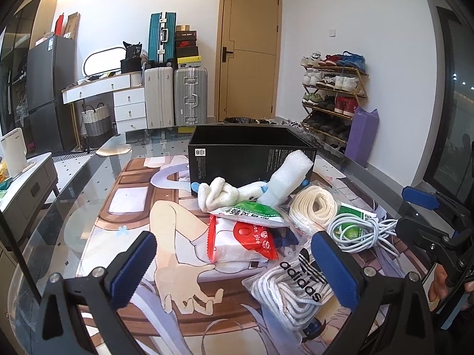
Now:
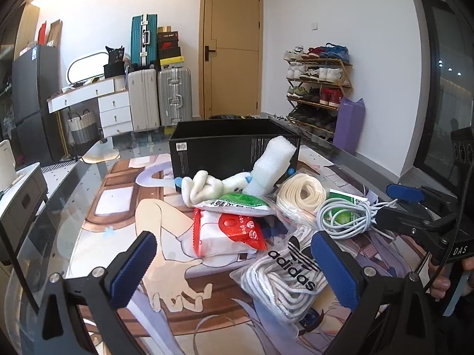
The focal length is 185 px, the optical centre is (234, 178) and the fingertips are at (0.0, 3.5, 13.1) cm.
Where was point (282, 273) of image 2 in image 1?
[291, 283]
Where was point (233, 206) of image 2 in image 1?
[248, 216]
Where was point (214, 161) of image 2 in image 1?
[231, 168]
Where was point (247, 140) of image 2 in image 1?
[264, 150]
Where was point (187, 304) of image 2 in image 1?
[198, 307]
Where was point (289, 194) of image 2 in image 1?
[302, 206]
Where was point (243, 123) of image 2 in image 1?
[260, 131]
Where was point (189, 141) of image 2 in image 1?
[208, 148]
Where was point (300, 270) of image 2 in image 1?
[308, 282]
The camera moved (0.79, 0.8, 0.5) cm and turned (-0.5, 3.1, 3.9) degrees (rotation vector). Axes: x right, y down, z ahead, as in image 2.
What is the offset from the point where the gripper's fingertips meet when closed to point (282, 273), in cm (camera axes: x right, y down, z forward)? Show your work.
Match in image 1: (291, 283)
Lens distortion: too large to triangulate
Depth ≈ 11.6 cm
Right of the camera ≈ 3.4 cm
Down from the camera ≈ 6.8 cm
Offset = (right, down, depth) − fingertips = (3.4, 6.8, 11.6) − (0.0, 3.5, 13.1) = (3.4, 3.3, -1.5) cm
Between the fingers? no
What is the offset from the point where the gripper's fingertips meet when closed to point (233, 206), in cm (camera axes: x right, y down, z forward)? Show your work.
Match in image 1: (248, 216)
Lens distortion: small
Corrected for the turn = (248, 216) rotated by (0.5, -3.1, -3.9) degrees = (240, 214)
Disparity in y = 214 − 206 = 8 px, too small to triangulate
Depth ≈ 17.9 cm
Right of the camera = (x − centre x) × depth / focal length = (233 − 234) × 17.9 / 185 = -0.1 cm
Down from the camera = (y − centre y) × depth / focal length = (206 − 178) × 17.9 / 185 = 2.7 cm
Offset = (right, down, depth) − fingertips = (-0.1, 2.7, 17.9) − (0.0, 3.5, 13.1) = (-0.1, -0.8, 4.8) cm
Between the fingers? no
